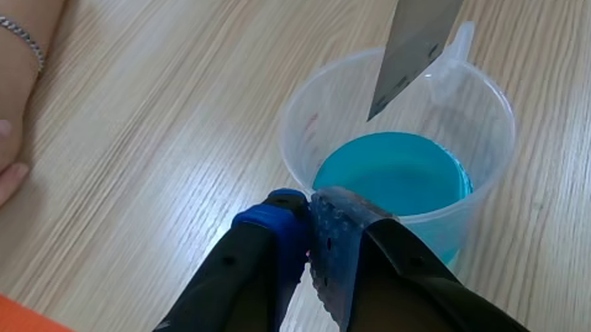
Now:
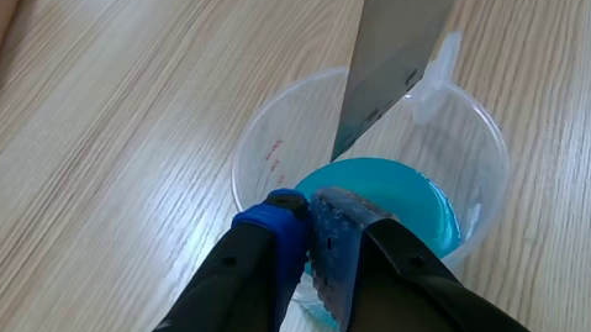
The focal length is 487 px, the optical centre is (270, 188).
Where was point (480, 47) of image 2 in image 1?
[493, 37]
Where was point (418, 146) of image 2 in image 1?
[437, 124]
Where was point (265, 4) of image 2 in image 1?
[293, 0]
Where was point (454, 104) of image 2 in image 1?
[468, 79]
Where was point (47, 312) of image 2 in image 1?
[106, 272]
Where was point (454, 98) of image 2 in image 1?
[470, 78]
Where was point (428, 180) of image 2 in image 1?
[446, 151]
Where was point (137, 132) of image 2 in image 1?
[180, 116]
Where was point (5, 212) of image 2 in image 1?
[63, 187]
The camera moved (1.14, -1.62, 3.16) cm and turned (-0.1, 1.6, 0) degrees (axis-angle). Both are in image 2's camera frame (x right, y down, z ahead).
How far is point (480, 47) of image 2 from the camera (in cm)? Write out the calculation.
Same point in image 1: (493, 37)
Lens distortion: small
Corrected for the turn = (493, 37) rotated by (0.1, -1.6, 0) degrees = (477, 38)
Shift in y = 38 − 47 = -9 px, too small to triangulate
Estimated depth ≈ 30.3 cm
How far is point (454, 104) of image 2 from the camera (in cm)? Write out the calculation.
Same point in image 1: (468, 79)
Lens distortion: small
Corrected for the turn = (468, 79) rotated by (0.1, -1.6, 0) degrees = (452, 79)
Shift in y = 79 − 104 = -25 px
Pixels from centre = 79 − 188 = -109 px
Depth = (focal length × move down − pixels from centre × move ahead) ÷ shift = (487 × (-1.62) − (-109) × 3.16) ÷ (-25) = (-788.94 − (-344.44)) ÷ (-25) = -444.5 ÷ (-25) = 17.8 cm
